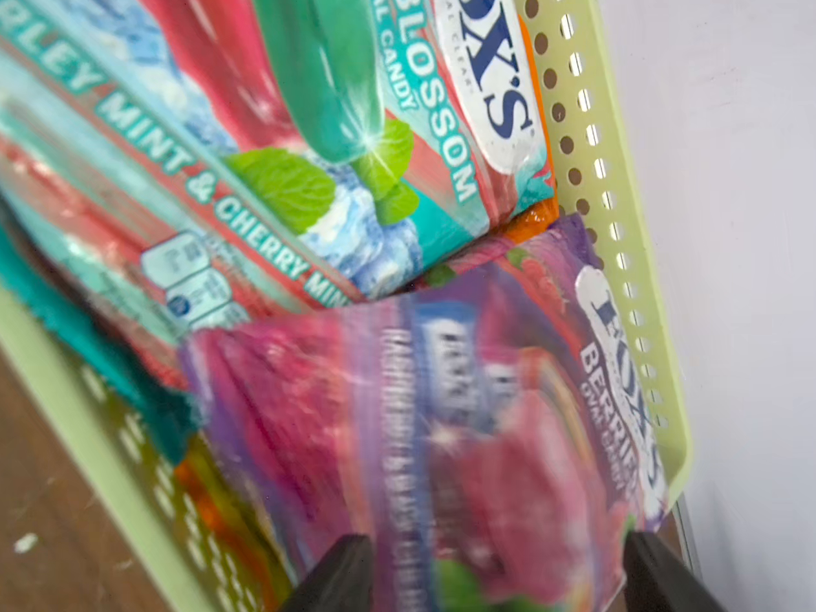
- the teal bag @ (243, 123) lateral side vs the fingertips: left
- wrist-cam vertical offset from the tool axis to the teal bag @ (243, 123): up: 79 millimetres
- the purple bag @ (445, 405) camera depth: 123 millimetres
- the teal bag @ (243, 123) depth value: 105 millimetres
- lateral and vertical TCP move to the purple bag @ (445, 405): left: 9 millimetres, then up: 11 millimetres
